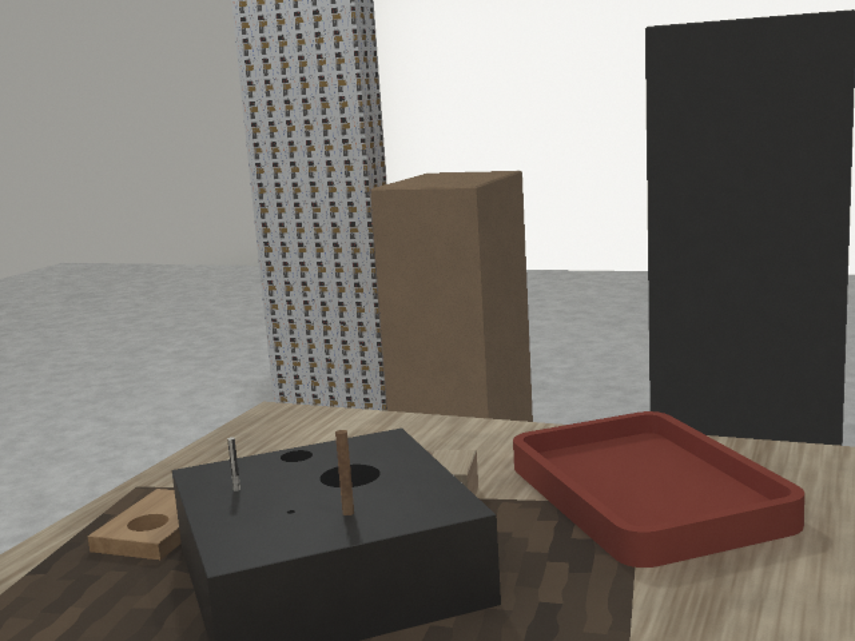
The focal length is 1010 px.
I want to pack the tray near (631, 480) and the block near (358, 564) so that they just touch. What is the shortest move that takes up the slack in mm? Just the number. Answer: 93
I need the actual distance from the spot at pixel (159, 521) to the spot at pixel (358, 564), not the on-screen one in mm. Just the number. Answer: 244
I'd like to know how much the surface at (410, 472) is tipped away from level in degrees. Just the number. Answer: 0
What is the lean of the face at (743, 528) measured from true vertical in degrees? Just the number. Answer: 0
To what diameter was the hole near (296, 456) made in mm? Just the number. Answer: 24
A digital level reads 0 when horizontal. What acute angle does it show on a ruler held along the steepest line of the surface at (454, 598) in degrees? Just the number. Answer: 90
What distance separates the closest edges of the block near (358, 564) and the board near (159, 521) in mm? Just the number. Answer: 5
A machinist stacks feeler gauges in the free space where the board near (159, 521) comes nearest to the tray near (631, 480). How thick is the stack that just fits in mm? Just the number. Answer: 239
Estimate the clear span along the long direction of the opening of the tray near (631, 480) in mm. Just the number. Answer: 195
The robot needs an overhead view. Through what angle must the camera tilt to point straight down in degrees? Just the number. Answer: 77
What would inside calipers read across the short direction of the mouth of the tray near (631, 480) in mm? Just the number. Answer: 128
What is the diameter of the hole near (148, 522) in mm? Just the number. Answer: 30
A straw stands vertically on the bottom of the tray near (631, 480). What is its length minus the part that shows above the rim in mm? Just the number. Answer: 17
